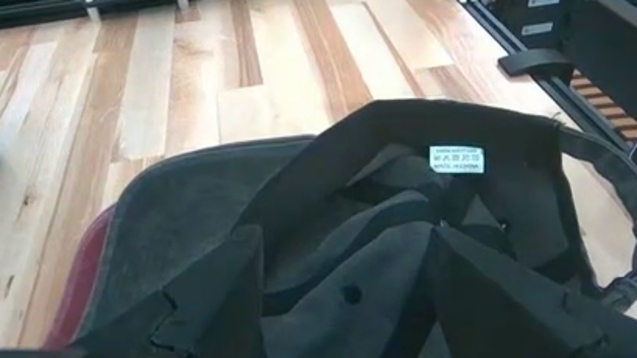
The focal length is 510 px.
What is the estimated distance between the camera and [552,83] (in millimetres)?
434

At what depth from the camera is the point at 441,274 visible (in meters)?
0.099

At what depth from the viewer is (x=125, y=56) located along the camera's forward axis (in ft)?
1.710

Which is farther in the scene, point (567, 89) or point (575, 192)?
point (567, 89)

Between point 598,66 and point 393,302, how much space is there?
6.711 feet

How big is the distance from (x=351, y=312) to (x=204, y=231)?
0.327 ft

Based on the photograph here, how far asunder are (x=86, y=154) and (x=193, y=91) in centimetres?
11.4

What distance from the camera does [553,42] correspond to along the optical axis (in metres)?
0.729

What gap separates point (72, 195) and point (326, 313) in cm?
23.9

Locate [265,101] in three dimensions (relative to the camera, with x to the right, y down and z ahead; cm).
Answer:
(-4.7, -6.8, 44.4)

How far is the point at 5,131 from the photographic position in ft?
1.423

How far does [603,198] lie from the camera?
339 mm

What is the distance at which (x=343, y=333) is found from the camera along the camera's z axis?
8.81 inches

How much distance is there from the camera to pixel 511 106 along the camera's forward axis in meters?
0.414

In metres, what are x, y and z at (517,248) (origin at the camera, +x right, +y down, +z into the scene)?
(0.099, 0.034, 0.253)

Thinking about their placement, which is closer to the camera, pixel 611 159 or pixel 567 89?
pixel 611 159

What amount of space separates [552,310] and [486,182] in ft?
0.672

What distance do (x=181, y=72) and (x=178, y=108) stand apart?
2.47 inches

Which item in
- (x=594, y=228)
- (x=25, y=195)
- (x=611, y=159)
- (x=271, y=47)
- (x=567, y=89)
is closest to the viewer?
(x=611, y=159)

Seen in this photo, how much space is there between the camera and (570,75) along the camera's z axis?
0.444m

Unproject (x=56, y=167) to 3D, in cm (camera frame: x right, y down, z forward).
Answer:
(-20.8, -0.9, 39.3)

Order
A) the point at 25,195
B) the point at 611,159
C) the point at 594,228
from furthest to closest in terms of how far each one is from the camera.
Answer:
the point at 25,195
the point at 594,228
the point at 611,159

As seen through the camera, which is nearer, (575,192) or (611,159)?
(611,159)
